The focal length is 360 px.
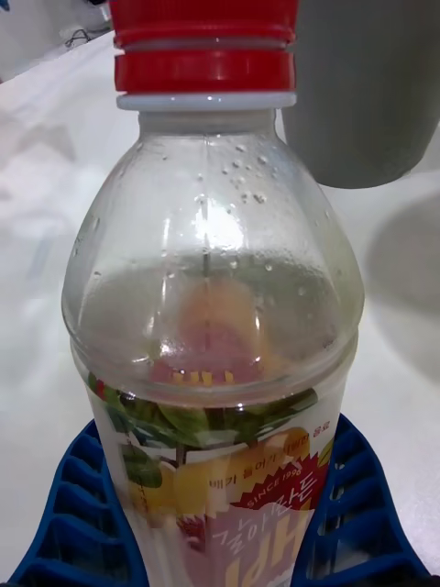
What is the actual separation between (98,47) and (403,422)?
0.841 metres

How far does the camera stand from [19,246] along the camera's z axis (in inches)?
18.06

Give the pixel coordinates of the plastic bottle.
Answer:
[215,366]

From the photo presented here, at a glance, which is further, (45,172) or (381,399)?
(45,172)

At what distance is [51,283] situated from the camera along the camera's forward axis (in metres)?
0.414

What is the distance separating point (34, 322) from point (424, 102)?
17.00 inches

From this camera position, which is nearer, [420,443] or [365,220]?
[420,443]

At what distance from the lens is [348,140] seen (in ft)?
1.105

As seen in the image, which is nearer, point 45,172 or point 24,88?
point 45,172

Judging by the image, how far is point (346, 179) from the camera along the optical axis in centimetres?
38.2

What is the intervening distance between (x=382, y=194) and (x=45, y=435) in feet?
1.335

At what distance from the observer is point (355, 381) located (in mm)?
290

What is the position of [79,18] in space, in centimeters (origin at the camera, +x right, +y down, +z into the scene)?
(-83.1, -168.4, 215.8)

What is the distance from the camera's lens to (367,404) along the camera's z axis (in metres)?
0.279

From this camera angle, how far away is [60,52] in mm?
2618

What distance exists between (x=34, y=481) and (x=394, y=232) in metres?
0.398

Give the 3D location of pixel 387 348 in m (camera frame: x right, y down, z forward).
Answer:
(0.142, 0.044, 0.298)

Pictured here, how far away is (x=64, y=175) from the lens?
520 millimetres
